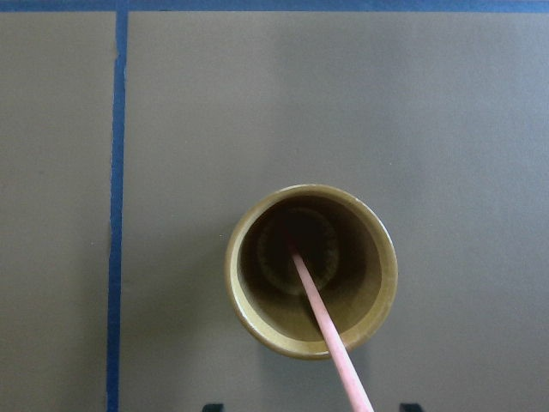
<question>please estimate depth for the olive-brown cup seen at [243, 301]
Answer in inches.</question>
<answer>7.5</answer>
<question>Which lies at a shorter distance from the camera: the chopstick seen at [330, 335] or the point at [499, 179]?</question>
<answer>chopstick seen at [330, 335]</answer>
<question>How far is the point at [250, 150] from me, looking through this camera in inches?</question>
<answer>12.7</answer>
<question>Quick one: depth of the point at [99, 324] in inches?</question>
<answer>12.4</answer>
